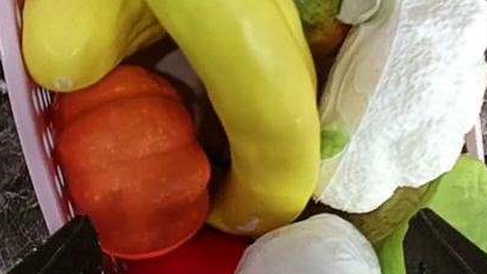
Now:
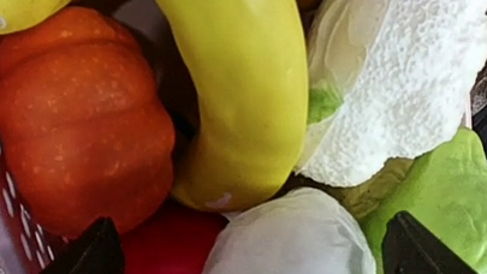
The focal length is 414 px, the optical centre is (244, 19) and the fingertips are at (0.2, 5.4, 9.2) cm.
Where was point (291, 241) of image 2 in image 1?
[301, 254]
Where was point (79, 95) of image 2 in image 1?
[132, 139]
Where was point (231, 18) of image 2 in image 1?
[249, 81]
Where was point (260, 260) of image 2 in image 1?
[275, 269]
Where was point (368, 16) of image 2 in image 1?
[370, 67]
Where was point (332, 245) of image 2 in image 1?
[335, 258]
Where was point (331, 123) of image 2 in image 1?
[342, 158]
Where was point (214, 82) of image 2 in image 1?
[239, 128]
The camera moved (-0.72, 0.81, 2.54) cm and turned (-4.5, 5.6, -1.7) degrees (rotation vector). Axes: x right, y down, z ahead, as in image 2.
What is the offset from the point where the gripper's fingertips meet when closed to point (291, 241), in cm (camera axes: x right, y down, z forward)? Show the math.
Same point in image 1: (301, 254)
Lens distortion: large, but it has little effect on this depth
Corrected for the turn = (301, 254) rotated by (4.5, -5.6, 1.7) degrees = (253, 212)
Disparity in x = 253 − 291 = -38 px
Pixels from centre = 253 − 244 = 9 px
Depth = (focal length × move right − pixels from centre × move ahead) / disparity = (414 × (-0.72) − 9 × 2.54) / (-38) = (-298.08 − 22.86) / (-38) = -320.94 / (-38) = 8.4 cm
Right of the camera ≈ 1.1 cm
Down from the camera ≈ 5.1 cm
Offset = (right, down, depth) − fingertips = (1.1, 5.1, 8.4) − (0.2, 5.4, 9.2) = (0.9, -0.3, -0.8) cm
Is that point where the fingertips would close? yes
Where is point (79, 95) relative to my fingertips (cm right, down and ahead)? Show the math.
Same point in image 1: (132, 139)
Lens distortion: too large to triangulate
Estimated depth ≈ 10.2 cm
Right of the camera ≈ -4.3 cm
Down from the camera ≈ 2.0 cm
Offset = (right, down, depth) − fingertips = (-4.3, 2.0, 10.2) − (0.2, 5.4, 9.2) = (-4.5, -3.4, 1.0) cm
Is that point where the fingertips would close? no
